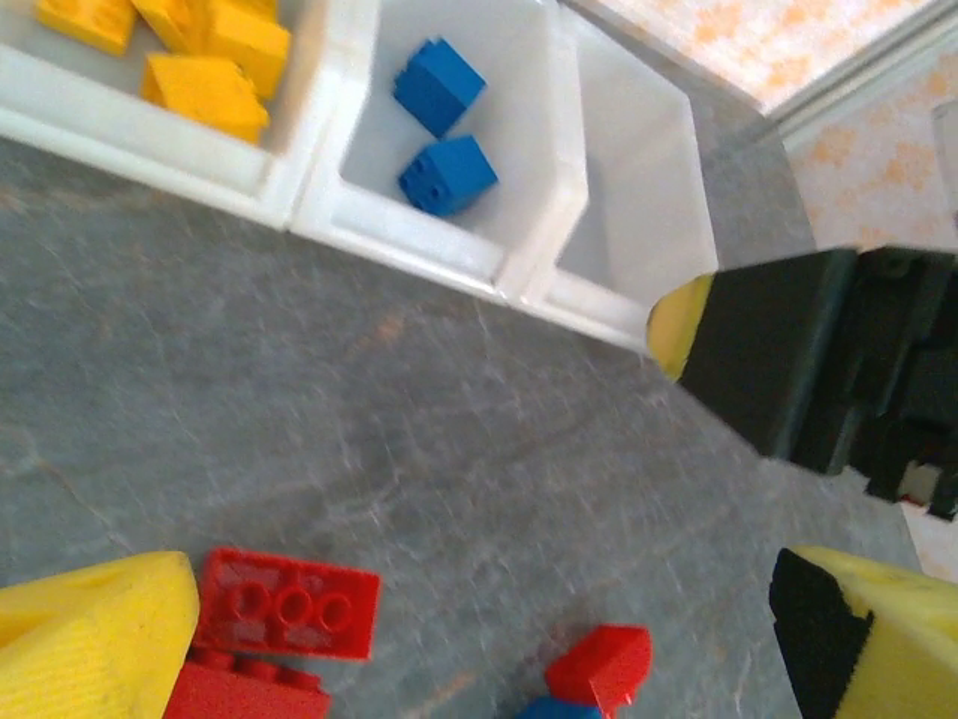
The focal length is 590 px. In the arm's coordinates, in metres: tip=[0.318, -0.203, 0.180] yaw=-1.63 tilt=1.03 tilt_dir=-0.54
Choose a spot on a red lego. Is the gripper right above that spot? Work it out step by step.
Red lego: at (264, 602)
Where the gripper would land: (228, 600)
Error right in the picture ≈ 0.013 m
Error up in the picture ≈ 0.000 m
Picture right, in the arm's axes = (cos(yaw), sin(yaw)) = (cos(-1.63), sin(-1.63)) = (-0.059, -0.998)
Picture up, in the arm's axes = (-sin(yaw), cos(yaw)) = (0.998, -0.059)
Move = error right × picture right + error up × picture up = 0.013 × (-0.059, -0.998) + 0.000 × (0.998, -0.059) = (-0.001, -0.013) m
Goal = tip + move = (0.318, -0.203) + (-0.001, -0.013) = (0.317, -0.216) m
Distance to move = √((-0.001)² + (-0.013)²) = 0.013 m
Lined up (within 0.02 m)? 0.013 < 0.02, so yes
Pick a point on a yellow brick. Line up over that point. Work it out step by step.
Yellow brick: at (101, 23)
Where the gripper would land: (228, 600)
Error right in the picture ≈ -0.087 m
Error up in the picture ≈ 0.228 m
Picture right, in the arm's axes = (cos(yaw), sin(yaw)) = (cos(-1.63), sin(-1.63)) = (-0.059, -0.998)
Picture up, in the arm's axes = (-sin(yaw), cos(yaw)) = (0.998, -0.059)
Move = error right × picture right + error up × picture up = -0.087 × (-0.059, -0.998) + 0.228 × (0.998, -0.059) = (0.233, 0.073) m
Goal = tip + move = (0.318, -0.203) + (0.233, 0.073) = (0.551, -0.130) m
Distance to move = √(0.233² + 0.073²) = 0.244 m
Lined up before the move (within 0.02 m)? 0.244 ≥ 0.02, so no
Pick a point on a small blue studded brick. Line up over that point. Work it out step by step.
Small blue studded brick: at (437, 86)
Where the gripper would land: (228, 600)
Error right in the picture ≈ 0.070 m
Error up in the picture ≈ 0.274 m
Picture right, in the arm's axes = (cos(yaw), sin(yaw)) = (cos(-1.63), sin(-1.63)) = (-0.059, -0.998)
Picture up, in the arm's axes = (-sin(yaw), cos(yaw)) = (0.998, -0.059)
Move = error right × picture right + error up × picture up = 0.070 × (-0.059, -0.998) + 0.274 × (0.998, -0.059) = (0.269, -0.086) m
Goal = tip + move = (0.318, -0.203) + (0.269, -0.086) = (0.587, -0.289) m
Distance to move = √(0.269² + (-0.086)²) = 0.282 m
Lined up before the move (within 0.02 m)? 0.282 ≥ 0.02, so no
